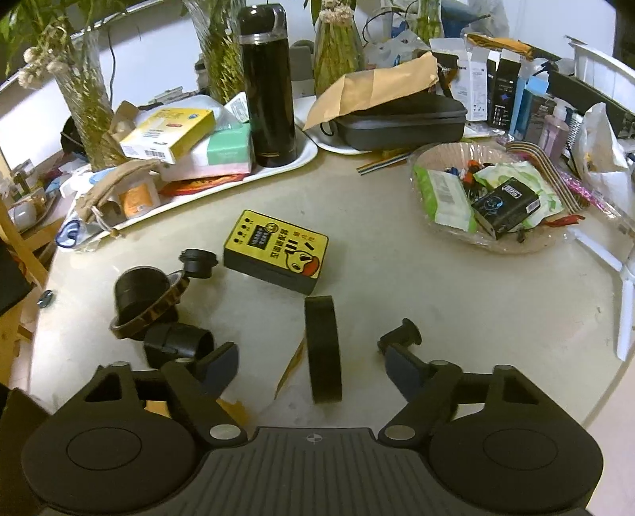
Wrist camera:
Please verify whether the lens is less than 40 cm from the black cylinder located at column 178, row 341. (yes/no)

Yes

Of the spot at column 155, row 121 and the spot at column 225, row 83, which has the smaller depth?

The spot at column 155, row 121

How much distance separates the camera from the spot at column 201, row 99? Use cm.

Approx. 40.5 cm

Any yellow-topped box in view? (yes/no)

Yes

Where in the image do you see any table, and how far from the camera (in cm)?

column 456, row 301, 25.5 cm

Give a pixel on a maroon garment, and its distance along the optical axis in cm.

Can't see any maroon garment

